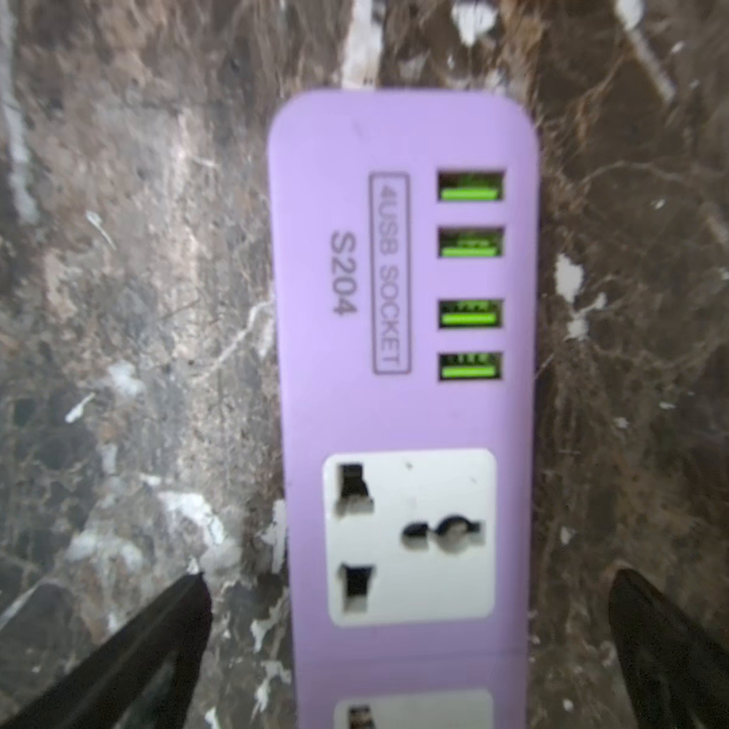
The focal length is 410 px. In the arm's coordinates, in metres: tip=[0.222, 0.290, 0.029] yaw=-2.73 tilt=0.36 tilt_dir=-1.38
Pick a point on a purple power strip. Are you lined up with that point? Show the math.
Purple power strip: at (330, 379)
Going straight down, the gripper lands at: (404, 592)
Offset right in the image: about -0.015 m
Offset up in the image: about 0.049 m
Image right, in the arm's axes = (cos(yaw), sin(yaw)) = (cos(-2.73), sin(-2.73)) = (-0.916, -0.400)
Image up, in the arm's axes = (-sin(yaw), cos(yaw)) = (0.400, -0.916)
Move = offset right * image right + offset up * image up = -0.015 * (-0.916, -0.400) + 0.049 * (0.400, -0.916) = (0.033, -0.039) m
Goal = tip + move = (0.222, 0.290) + (0.033, -0.039) = (0.255, 0.251) m
Distance to move = sqrt(0.033^2 + (-0.039)^2) = 0.051 m
Lined up (within 0.02 m)? 0.051 >= 0.02, so no
